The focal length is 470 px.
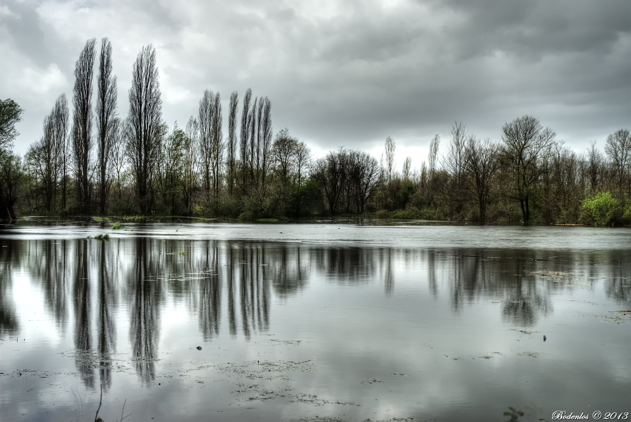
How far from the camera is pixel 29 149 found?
67562 mm

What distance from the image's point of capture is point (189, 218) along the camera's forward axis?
51312 mm

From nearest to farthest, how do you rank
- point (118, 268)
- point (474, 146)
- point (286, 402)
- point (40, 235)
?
point (286, 402)
point (118, 268)
point (40, 235)
point (474, 146)

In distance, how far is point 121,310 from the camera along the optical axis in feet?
19.1

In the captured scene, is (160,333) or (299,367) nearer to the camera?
(299,367)

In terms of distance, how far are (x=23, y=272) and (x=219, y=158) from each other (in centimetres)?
5308

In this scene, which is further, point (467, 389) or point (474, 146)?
point (474, 146)

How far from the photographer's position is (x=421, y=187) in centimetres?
6794

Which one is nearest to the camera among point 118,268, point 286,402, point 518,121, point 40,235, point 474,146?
point 286,402

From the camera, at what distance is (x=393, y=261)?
11.8 metres

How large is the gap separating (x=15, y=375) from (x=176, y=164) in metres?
62.5

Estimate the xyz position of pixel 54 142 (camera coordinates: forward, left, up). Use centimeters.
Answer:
(6619, 3647, 958)

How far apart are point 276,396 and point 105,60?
55.5 meters

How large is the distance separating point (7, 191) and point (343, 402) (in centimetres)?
4952

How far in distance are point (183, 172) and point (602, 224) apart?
49465 mm

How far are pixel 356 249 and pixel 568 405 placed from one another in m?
12.4

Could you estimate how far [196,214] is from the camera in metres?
57.4

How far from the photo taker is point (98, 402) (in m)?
3.06

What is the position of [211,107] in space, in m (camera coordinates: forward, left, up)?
(61.53, 13.46, 13.48)

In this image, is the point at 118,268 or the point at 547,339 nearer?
the point at 547,339

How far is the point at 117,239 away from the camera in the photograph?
18.8 meters

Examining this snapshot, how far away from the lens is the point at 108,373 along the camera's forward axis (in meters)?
3.59

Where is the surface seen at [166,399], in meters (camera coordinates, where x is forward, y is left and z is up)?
(3.12, 0.98, -1.24)
